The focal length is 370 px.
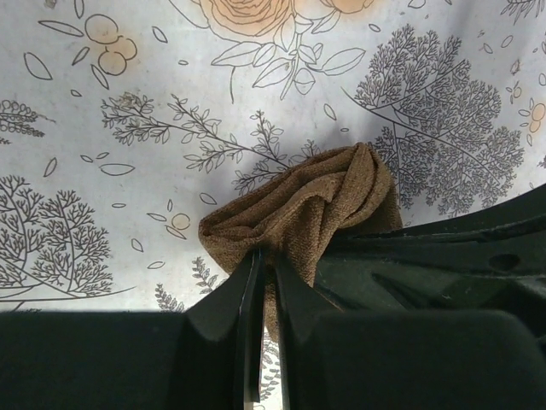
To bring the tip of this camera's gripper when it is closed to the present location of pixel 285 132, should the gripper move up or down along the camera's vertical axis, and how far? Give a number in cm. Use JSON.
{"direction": "up", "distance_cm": 5.0}

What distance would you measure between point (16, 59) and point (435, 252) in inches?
5.96

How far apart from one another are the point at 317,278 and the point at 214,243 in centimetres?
4.8

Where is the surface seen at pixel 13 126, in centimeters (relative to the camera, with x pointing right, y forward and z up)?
(-8.2, 11.5, 2.5)

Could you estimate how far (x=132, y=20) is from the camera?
0.116 metres

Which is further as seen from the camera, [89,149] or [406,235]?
[406,235]

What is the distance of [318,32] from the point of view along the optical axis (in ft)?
0.460

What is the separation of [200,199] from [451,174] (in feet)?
0.443

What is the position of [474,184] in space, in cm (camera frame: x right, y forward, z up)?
(11.4, 20.6, 1.2)

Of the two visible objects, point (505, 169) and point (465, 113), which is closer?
point (465, 113)

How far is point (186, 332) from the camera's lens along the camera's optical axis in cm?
4.0

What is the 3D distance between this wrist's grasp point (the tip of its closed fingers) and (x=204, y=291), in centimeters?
3.8

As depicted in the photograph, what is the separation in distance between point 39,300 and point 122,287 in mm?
30

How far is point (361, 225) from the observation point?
0.159 m

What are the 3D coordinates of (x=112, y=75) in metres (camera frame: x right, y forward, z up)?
(-0.053, 0.120, 0.042)

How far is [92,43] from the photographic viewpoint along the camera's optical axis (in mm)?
114

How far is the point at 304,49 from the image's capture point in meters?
0.140

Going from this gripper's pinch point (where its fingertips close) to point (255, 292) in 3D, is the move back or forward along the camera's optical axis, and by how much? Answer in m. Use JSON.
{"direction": "back", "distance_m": 0.036}

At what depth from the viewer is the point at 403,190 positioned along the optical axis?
188 mm

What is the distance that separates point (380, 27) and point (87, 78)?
11.3cm

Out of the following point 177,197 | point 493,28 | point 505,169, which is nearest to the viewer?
point 177,197

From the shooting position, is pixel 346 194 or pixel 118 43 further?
pixel 346 194

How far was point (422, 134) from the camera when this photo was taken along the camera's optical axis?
0.178 metres

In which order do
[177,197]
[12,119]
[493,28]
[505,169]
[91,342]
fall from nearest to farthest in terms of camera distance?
[91,342] → [12,119] → [177,197] → [493,28] → [505,169]

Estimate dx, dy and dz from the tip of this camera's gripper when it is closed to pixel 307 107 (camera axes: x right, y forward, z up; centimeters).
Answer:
(1.6, 0.1, 6.0)

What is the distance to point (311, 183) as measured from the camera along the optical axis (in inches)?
5.80

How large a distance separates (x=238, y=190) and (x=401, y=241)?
0.226 feet
